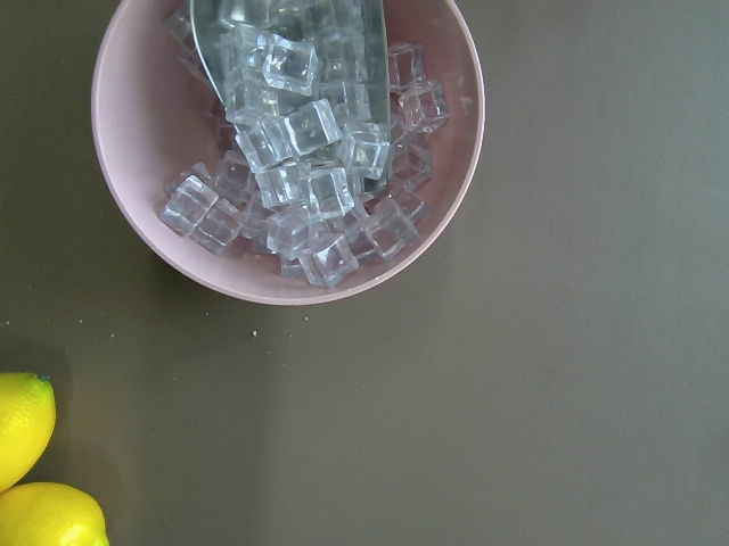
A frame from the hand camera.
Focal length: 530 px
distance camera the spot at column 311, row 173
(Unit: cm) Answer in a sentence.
Its depth is about 27.8 centimeters.
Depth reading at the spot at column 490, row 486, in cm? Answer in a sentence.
The camera is 37.3 centimeters from the spot at column 490, row 486.
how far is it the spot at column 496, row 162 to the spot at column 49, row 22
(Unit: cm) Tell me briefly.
Roughly 32.3 centimeters in a straight line.
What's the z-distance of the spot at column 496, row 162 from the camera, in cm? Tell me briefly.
Roughly 36.5 centimeters from the viewpoint.
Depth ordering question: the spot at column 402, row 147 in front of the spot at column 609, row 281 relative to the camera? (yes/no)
Yes
